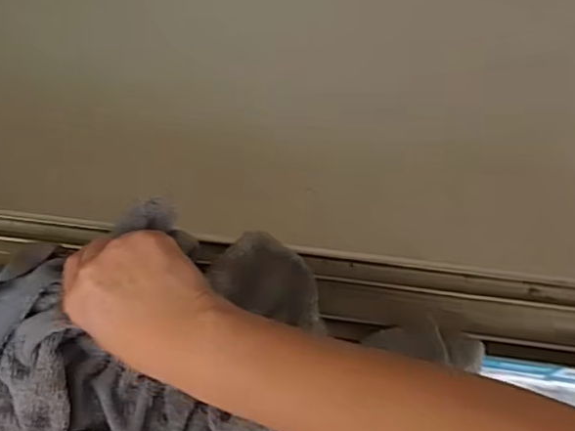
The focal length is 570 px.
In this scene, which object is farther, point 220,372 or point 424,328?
point 424,328

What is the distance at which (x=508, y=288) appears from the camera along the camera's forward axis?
0.488 m

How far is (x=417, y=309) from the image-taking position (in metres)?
0.437

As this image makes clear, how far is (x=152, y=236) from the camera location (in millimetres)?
352

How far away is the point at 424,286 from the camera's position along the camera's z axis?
479mm

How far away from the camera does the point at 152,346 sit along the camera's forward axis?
1.057ft

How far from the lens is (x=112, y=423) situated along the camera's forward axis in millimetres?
387

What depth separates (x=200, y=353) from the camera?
316 mm

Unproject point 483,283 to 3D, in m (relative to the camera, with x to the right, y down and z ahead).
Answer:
(0.140, 0.049, 0.486)

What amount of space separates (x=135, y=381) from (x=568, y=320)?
0.325 metres

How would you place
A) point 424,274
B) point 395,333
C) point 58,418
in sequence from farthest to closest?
point 424,274 > point 395,333 > point 58,418

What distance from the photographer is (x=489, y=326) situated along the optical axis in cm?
48.7

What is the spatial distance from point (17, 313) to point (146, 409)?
0.112 metres

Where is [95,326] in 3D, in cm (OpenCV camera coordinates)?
(-11.5, 6.7, 33.0)

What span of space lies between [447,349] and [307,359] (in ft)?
0.428

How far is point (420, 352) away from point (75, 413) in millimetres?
234

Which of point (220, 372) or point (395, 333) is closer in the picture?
point (220, 372)

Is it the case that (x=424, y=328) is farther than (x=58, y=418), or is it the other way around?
(x=424, y=328)

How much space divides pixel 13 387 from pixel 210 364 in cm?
14.6

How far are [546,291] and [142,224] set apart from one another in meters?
0.306

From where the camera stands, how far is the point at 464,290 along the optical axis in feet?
1.579

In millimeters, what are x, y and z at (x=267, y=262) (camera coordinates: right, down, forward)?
(-18, 34, 433)

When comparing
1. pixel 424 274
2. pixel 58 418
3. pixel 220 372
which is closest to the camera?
pixel 220 372
